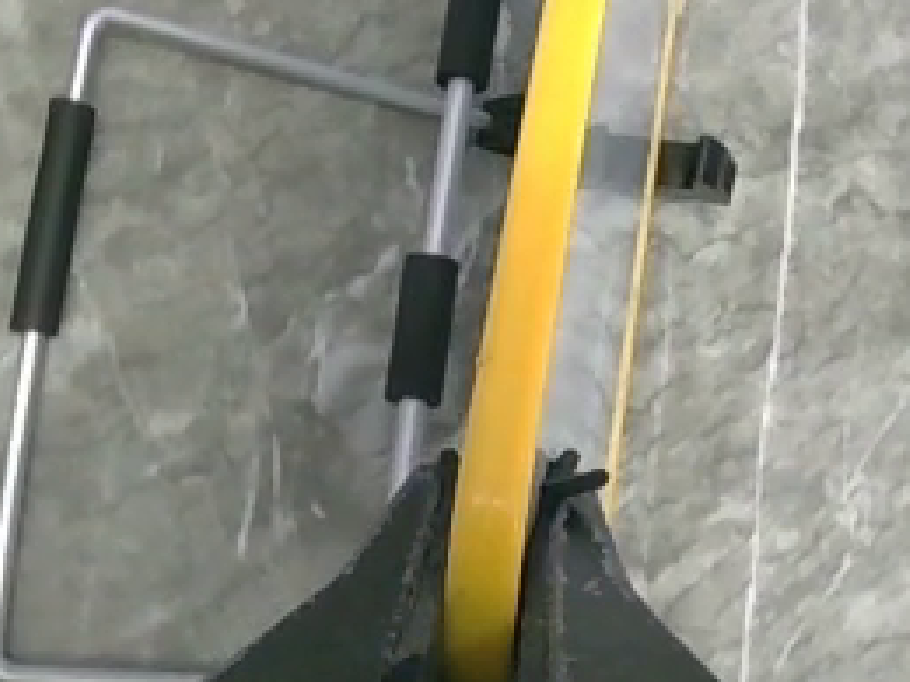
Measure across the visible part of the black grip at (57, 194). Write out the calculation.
Actual size: about 5.2 cm
Edge pixels: (33, 330), (74, 102)
Apparent size = sqrt((74 - 33)^2 + (330 - 102)^2) = 232 px
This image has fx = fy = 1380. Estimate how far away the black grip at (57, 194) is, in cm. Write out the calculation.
Depth = focal length * actual size / apparent size = 1380 * 5.2 / 232 = 30.9 cm
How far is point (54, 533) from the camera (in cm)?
30.5
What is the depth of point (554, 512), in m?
0.127
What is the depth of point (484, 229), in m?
0.369
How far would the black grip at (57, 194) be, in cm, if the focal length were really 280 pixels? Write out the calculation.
Depth = focal length * actual size / apparent size = 280 * 5.2 / 232 = 6.3 cm
